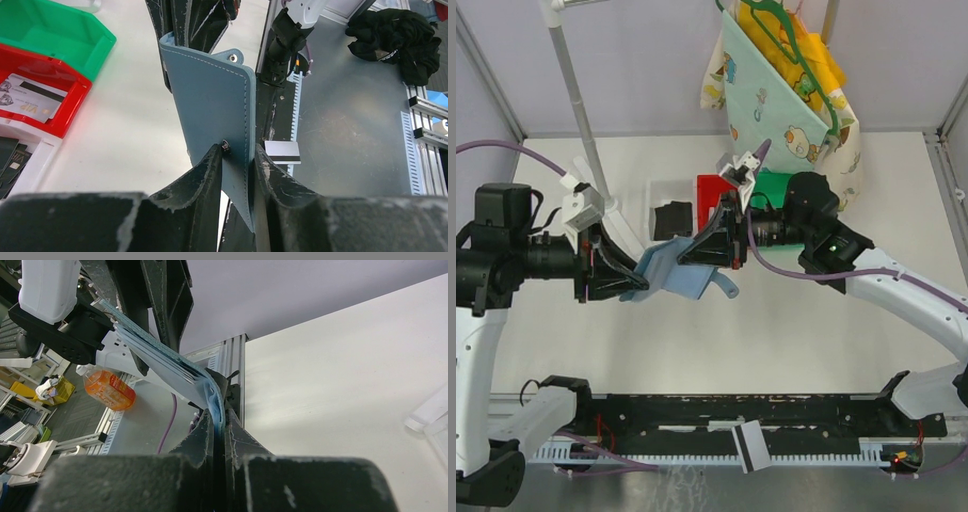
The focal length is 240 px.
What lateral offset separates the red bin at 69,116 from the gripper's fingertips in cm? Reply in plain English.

29.9 cm to the left, more or less.

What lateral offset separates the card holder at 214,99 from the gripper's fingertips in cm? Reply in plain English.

1.2 cm to the left, more or less.

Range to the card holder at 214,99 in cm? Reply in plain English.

12.9 cm.

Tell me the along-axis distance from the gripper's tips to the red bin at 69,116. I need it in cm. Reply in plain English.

About 19.5 cm along the axis.

